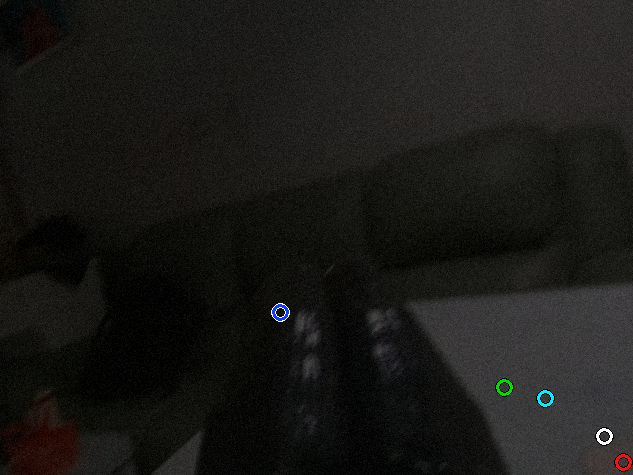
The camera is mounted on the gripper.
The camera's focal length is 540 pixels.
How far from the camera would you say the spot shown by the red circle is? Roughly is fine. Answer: Approx. 37 centimeters
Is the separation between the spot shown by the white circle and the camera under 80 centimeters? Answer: Yes
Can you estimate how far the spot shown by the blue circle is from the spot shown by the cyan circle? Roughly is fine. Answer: Approx. 46 centimeters
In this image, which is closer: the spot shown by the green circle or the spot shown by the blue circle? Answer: The spot shown by the blue circle
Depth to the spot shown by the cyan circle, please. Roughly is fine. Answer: Approx. 47 centimeters
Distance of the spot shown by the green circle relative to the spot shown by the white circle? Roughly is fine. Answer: Approx. 11 centimeters
